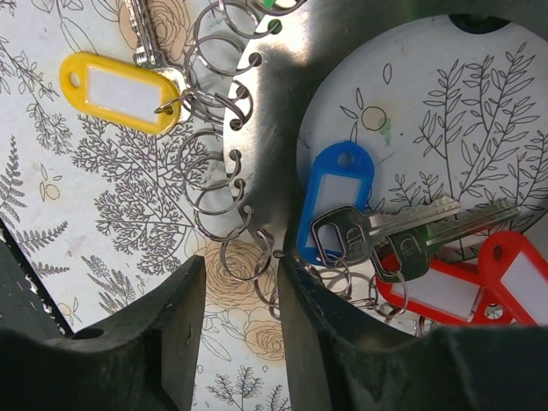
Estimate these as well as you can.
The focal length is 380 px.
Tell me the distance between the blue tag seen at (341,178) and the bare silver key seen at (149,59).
About 7.9 centimeters.

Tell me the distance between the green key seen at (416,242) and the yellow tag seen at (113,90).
About 12.4 centimeters.

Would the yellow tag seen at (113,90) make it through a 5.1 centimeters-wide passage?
Yes.

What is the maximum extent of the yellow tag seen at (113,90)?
About 4.9 centimeters.

